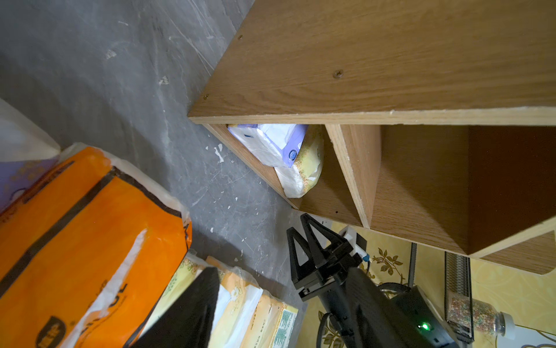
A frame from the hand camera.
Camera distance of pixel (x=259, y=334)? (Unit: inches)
approx. 12.1 inches
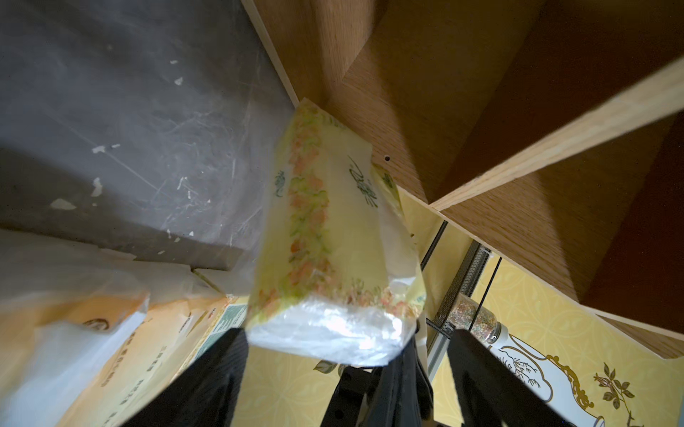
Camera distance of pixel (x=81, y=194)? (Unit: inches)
approx. 4.7 inches
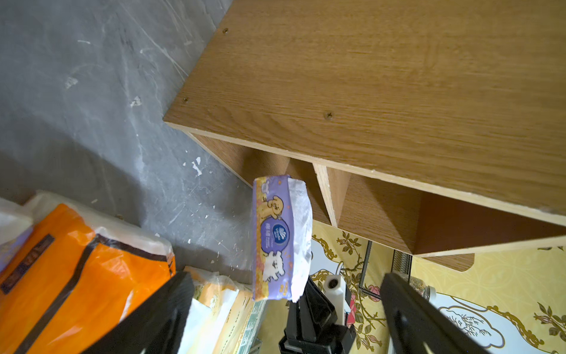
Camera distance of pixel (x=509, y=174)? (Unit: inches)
approx. 4.4 inches
